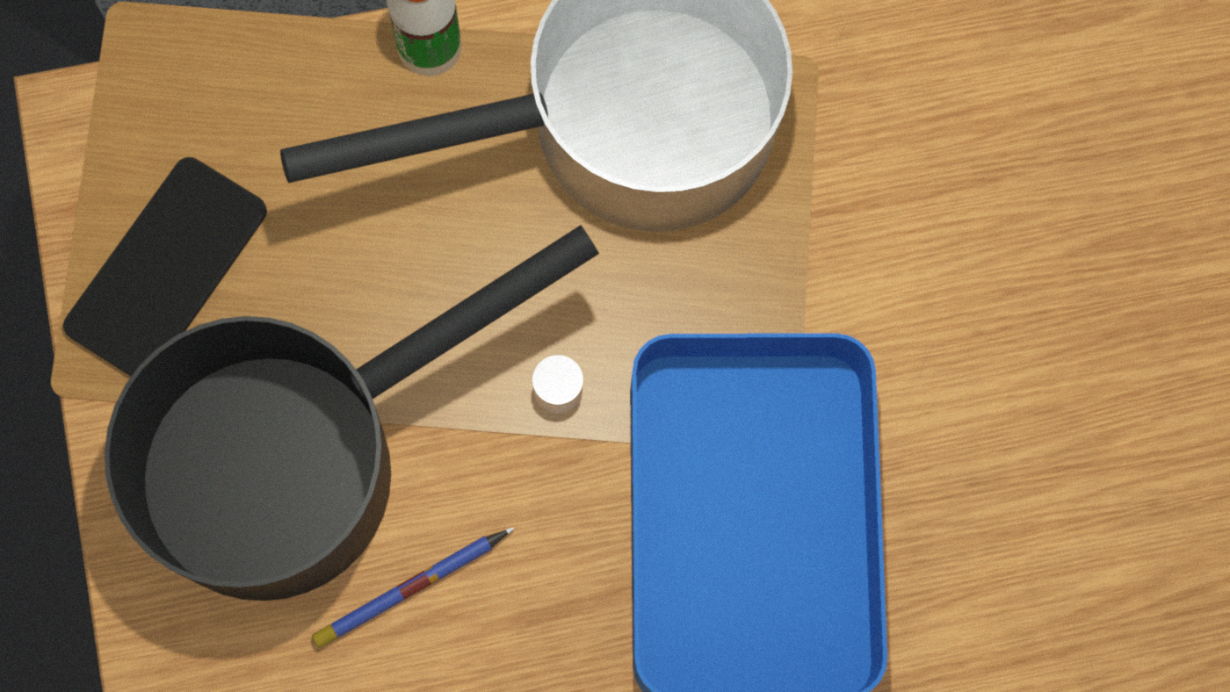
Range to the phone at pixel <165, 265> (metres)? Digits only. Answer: 1.33
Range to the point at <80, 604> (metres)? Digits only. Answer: 1.98
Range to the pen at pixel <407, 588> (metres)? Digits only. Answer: 1.28
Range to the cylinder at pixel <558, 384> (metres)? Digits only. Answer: 1.29
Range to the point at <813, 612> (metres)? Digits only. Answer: 1.29
